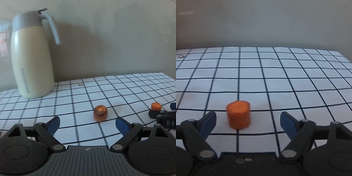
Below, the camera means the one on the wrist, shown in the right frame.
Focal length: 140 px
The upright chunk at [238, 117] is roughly 28 mm across.
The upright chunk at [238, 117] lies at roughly 156 mm from the camera.
